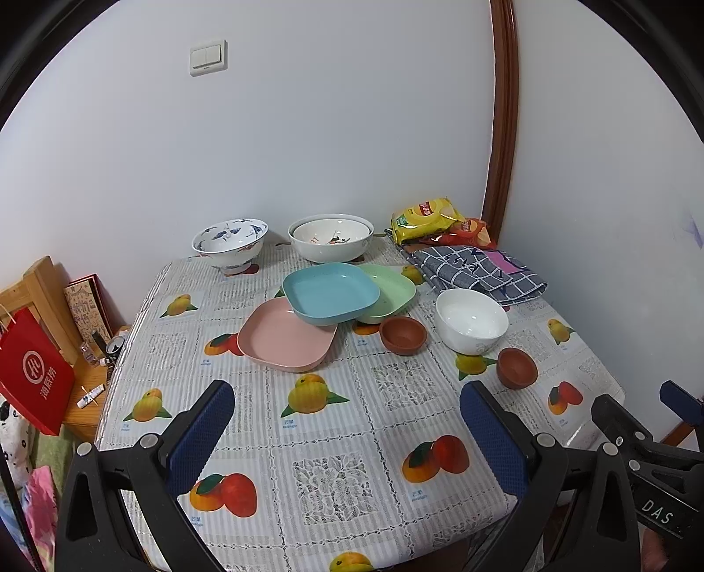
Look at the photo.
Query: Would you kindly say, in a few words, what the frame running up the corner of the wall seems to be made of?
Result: Brown wood
Query: What depth would a depth sensor at the camera report for the pink plate seen at 286,338?
Result: Looks like 416 mm.
Query: Which is nearer to us in this shot, the green plate seen at 390,291 or the plain white bowl seen at 471,320?
Result: Looks like the plain white bowl.
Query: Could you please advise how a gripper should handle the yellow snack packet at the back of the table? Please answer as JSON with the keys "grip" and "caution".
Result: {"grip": "pinch gently by an edge", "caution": "avoid squeezing, as the contents may be crushed"}
Query: For the log: distance between the fruit-print tablecloth seen at 335,484 and the pink plate seen at 286,338?
Result: Somewhere around 235 mm.
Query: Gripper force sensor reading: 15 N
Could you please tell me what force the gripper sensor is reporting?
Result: The gripper force sensor is reporting 15 N.
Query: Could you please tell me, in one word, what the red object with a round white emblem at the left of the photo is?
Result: Bag
Query: How far does the fruit-print tablecloth seen at 335,484 lie from the point of view of this shot?
Result: It's 248 mm away.
